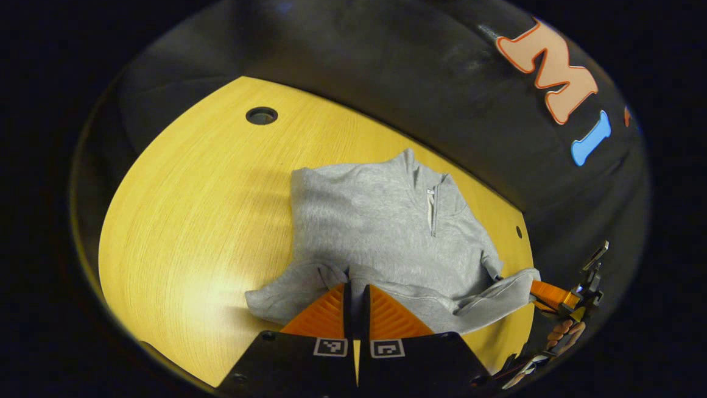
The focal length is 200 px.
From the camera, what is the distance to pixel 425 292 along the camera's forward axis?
0.554 ft

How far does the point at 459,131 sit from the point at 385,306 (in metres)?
0.41

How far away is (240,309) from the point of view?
0.14 m

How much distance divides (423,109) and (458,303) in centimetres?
39.1

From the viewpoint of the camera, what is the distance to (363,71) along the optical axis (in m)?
0.28

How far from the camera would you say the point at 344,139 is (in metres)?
0.32

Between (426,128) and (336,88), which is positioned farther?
(426,128)

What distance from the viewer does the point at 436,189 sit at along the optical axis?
1.092 ft

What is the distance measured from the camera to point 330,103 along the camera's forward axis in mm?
354

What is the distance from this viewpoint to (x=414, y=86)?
0.29 metres

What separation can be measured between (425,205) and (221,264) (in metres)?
0.30

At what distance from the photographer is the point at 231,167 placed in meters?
0.21

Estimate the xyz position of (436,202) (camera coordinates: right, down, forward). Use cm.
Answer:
(14.2, 0.7, 31.4)

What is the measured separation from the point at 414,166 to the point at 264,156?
0.25m

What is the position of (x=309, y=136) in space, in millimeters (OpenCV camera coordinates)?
(-70, -112, 288)

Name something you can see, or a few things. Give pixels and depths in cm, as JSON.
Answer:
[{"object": "yellow wooden table", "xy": [202, 225], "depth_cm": 16.0}, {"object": "grey sweatshirt", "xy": [391, 237], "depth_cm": 24.0}, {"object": "black cloth wall", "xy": [397, 91], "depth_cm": 30.5}]

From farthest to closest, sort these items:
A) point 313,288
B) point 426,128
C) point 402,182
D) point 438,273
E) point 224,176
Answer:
1. point 426,128
2. point 402,182
3. point 438,273
4. point 224,176
5. point 313,288
